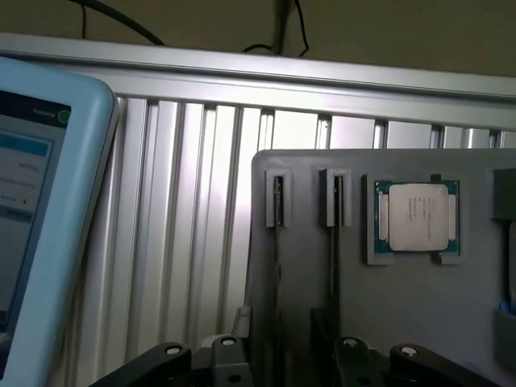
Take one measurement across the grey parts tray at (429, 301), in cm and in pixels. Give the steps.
True size ≈ 17.0 cm
Edge pixels: (249, 267), (505, 267)
Apparent size = 505 − 249 = 256 px
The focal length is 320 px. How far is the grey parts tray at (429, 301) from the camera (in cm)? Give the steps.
Distance = focal length × true size / apparent size = 320 × 17.0 / 256 = 21.2 cm
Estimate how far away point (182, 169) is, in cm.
21.7
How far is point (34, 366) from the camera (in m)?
0.183
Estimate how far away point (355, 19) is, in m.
1.059
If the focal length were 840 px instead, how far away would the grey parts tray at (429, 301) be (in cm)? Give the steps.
Distance = focal length × true size / apparent size = 840 × 17.0 / 256 = 55.8 cm
